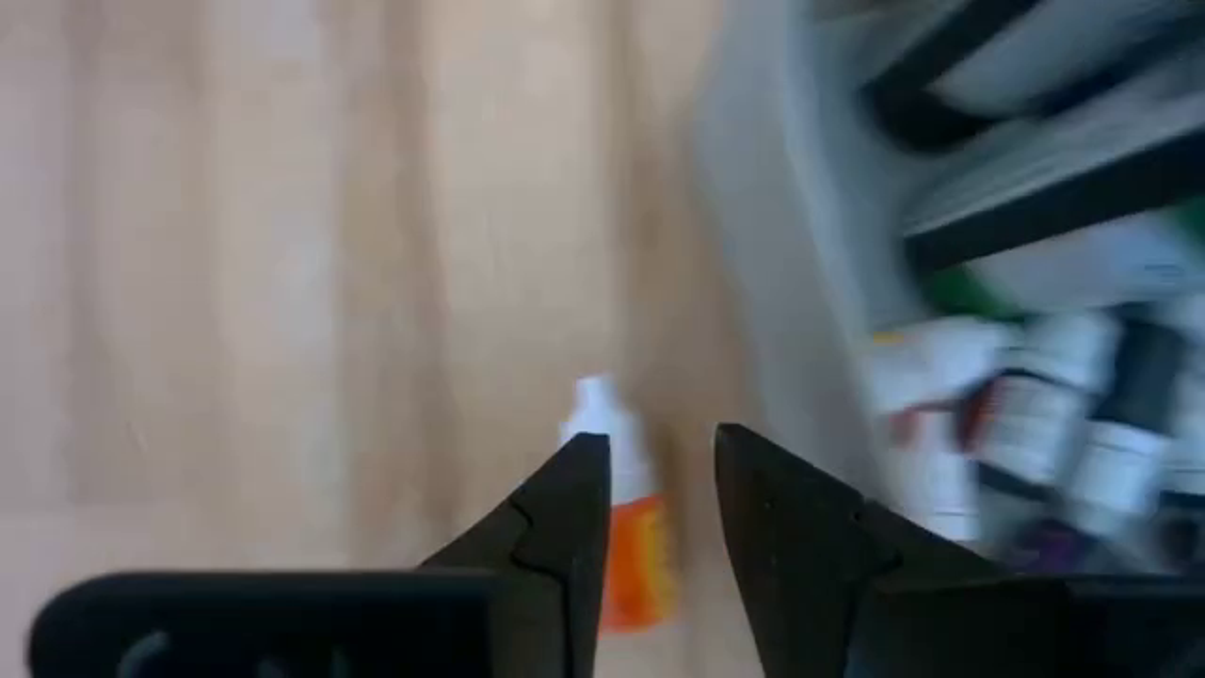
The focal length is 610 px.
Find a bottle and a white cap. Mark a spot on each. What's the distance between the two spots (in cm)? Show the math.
Bottle: at (642, 586), depth ≈ 12.9 cm
White cap: at (599, 415), depth ≈ 13.4 cm
Gap in the image plane ≈ 3.7 cm
Depth gap = 13.4 - 12.9 = 0.5 cm
Total distance = √(gap in the image plane² + depth gap²) = √(3.7² + 0.5²) = 3.7 cm
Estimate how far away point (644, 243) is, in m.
0.139
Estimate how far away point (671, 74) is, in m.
0.143
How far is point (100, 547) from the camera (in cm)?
12.2
